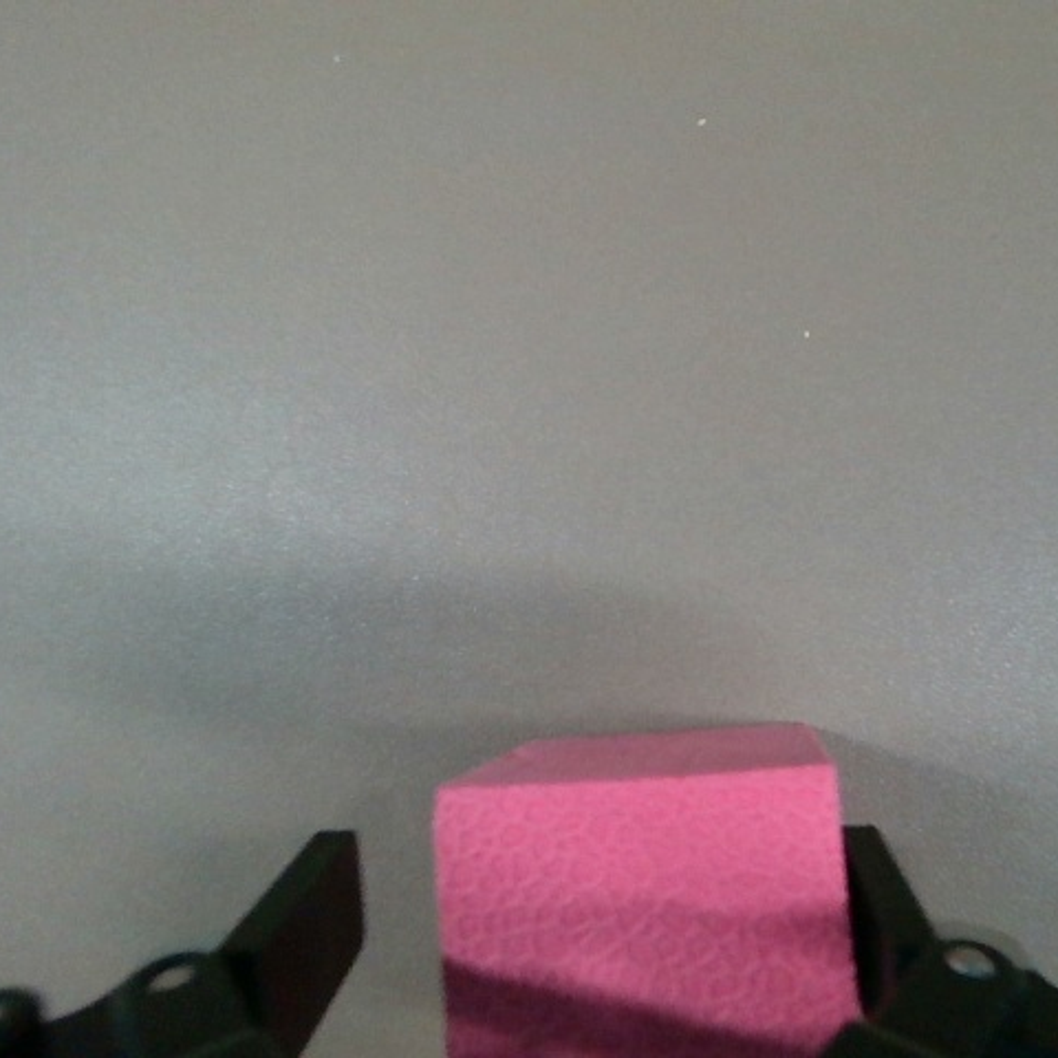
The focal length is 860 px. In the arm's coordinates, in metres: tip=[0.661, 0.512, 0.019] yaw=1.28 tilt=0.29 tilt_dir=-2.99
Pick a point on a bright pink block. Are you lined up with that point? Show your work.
Bright pink block: at (640, 882)
Where the gripper would land: (599, 842)
Gap right in the picture ~ 0.014 m
Gap up in the picture ~ 0.002 m
Picture right, in the arm's axes = (cos(yaw), sin(yaw)) = (cos(1.28), sin(1.28)) = (0.287, 0.958)
Picture up, in the arm's axes = (-sin(yaw), cos(yaw)) = (-0.958, 0.287)
Move = gap right * picture right + gap up * picture up = 0.014 * (0.287, 0.958) + 0.002 * (-0.958, 0.287) = (0.002, 0.014) m
Target = tip + move = (0.661, 0.512) + (0.002, 0.014) = (0.663, 0.526) m
Length of the move = sqrt(0.002**2 + 0.014**2) = 0.014 m
Lined up (within 0.02 m)? 0.014 < 0.02, so yes
